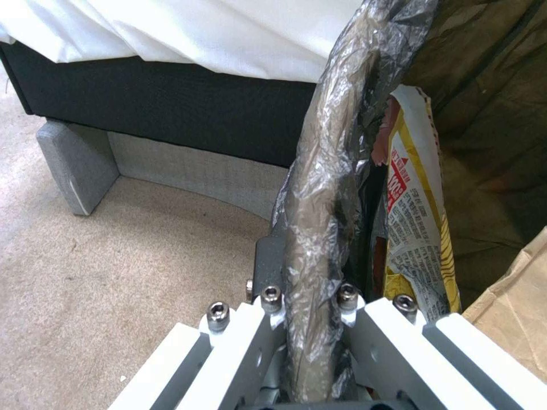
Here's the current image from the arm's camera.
The picture puts the surface at (182, 278) at a depth of 53 cm.
The depth of the surface at (216, 213) is 61 cm.
In this image, the depth of the surface at (16, 115) is roughly 80 cm.
Given the surface at (253, 88) and the surface at (214, 198), the farther one from the lens is the surface at (214, 198).
The depth of the surface at (20, 210) is 58 cm.
